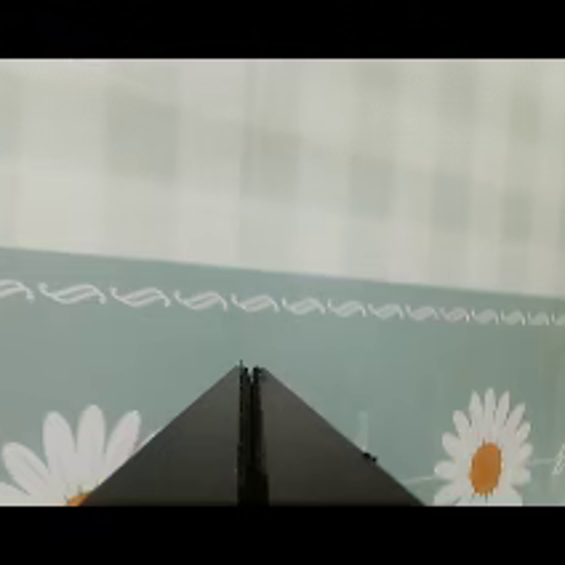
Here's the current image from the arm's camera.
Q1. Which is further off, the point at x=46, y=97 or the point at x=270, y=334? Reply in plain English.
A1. Looks like the point at x=270, y=334.

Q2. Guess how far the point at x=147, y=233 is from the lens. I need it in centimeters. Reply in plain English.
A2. 31.7 centimetres, roughly.

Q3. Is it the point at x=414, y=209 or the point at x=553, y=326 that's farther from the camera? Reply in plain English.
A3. the point at x=553, y=326

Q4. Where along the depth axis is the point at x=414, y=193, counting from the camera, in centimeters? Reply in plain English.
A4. Looks like 42.9 centimetres.

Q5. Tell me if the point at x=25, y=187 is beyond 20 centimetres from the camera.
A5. Yep

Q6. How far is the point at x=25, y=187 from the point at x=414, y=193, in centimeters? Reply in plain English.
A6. It's about 25.1 centimetres.

